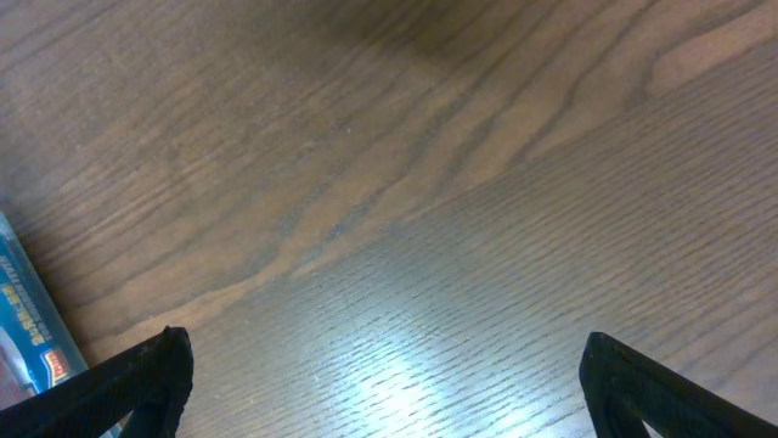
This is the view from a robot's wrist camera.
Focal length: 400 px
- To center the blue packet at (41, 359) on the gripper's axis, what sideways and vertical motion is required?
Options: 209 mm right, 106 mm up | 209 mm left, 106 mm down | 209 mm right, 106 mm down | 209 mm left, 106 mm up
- 209 mm left, 106 mm down
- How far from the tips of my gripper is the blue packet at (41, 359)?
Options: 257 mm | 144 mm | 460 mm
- 257 mm
